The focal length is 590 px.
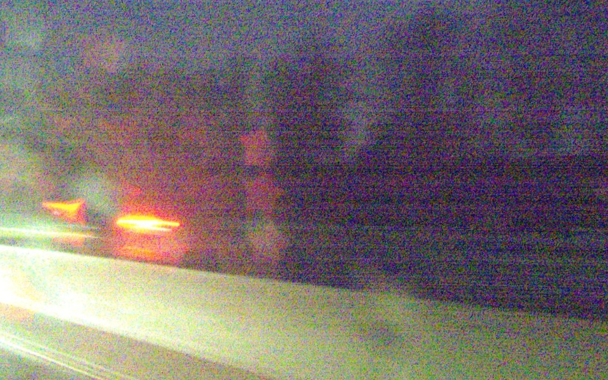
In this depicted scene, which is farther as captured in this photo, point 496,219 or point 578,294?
point 496,219

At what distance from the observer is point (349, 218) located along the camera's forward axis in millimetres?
40040

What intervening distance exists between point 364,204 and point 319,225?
11.7 feet

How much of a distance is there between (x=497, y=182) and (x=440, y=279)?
23.8 m

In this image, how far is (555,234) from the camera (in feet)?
101

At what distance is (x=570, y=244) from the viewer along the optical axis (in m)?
27.7

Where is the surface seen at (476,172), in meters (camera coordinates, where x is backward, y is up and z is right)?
(-39.33, 1.11, 11.46)

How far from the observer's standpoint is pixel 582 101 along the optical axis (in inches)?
1546

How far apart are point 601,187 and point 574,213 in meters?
3.04

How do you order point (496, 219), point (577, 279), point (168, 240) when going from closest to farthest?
point (577, 279), point (168, 240), point (496, 219)

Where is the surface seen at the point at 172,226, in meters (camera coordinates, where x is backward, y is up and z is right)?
(-25.54, -1.55, -5.73)

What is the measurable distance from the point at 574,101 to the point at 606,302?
103ft

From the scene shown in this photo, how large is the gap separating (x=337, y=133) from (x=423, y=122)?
8.46 metres

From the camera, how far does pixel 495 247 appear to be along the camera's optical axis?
3075 cm

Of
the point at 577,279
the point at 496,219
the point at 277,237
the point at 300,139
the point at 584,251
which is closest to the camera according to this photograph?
the point at 577,279

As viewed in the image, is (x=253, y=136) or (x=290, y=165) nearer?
(x=290, y=165)

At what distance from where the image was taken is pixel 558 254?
2830 cm

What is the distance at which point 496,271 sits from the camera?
61.1 ft

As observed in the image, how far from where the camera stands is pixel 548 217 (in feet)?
104

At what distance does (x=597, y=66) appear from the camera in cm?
3661

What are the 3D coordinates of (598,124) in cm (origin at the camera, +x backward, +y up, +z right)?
(-3677, 395, 1821)

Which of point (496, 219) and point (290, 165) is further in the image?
point (290, 165)

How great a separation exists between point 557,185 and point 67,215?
52.1 metres
